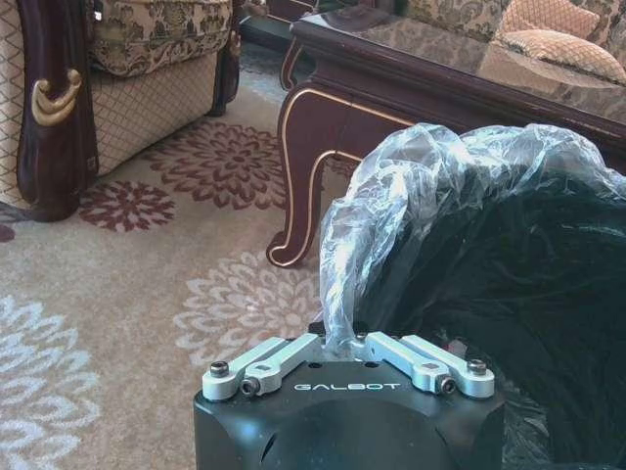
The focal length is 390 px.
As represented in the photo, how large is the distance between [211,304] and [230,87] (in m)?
0.97

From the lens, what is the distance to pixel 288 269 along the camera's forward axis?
899 millimetres

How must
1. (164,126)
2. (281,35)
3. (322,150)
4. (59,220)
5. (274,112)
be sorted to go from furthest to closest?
(281,35)
(274,112)
(164,126)
(59,220)
(322,150)

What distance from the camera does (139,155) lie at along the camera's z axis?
3.658 ft

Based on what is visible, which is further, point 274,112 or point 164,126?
point 274,112

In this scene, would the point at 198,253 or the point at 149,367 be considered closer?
the point at 149,367

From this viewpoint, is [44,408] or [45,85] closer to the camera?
[44,408]

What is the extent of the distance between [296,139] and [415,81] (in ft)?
0.78

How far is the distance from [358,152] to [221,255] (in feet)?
1.29

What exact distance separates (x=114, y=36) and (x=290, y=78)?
127.7 centimetres

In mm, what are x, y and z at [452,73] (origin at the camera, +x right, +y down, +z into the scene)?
(208, -250, 579)

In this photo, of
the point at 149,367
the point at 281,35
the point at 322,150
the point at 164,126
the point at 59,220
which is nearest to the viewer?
the point at 149,367

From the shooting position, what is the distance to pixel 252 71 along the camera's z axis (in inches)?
81.20

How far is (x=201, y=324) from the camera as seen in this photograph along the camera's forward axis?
28.41 inches

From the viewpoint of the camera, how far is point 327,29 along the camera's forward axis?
1.941ft

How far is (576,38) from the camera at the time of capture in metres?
1.60

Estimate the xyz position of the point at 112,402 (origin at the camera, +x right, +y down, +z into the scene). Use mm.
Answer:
(-301, 244, 572)

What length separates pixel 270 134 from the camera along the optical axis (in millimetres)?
1473

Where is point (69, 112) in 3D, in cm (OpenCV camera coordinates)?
(-46.6, -24.3, 72.8)

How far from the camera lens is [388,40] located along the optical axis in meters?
0.65

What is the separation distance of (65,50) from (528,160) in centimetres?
78.0

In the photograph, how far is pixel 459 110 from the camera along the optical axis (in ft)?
2.03

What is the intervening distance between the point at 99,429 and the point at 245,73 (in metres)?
1.84
